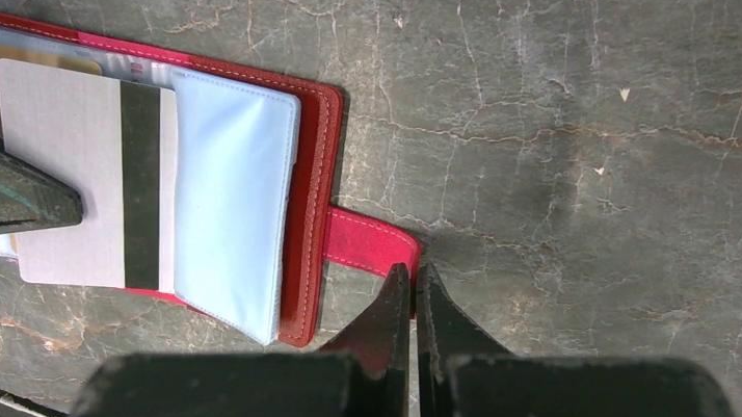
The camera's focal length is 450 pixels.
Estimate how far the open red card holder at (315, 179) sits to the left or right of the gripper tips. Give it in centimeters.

About 3.6 cm to the left, I think.

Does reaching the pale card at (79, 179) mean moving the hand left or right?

That's left.

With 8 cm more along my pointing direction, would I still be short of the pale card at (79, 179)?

No.

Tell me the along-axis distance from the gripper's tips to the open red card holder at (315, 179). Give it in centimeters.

3.1 cm from the fingertips.

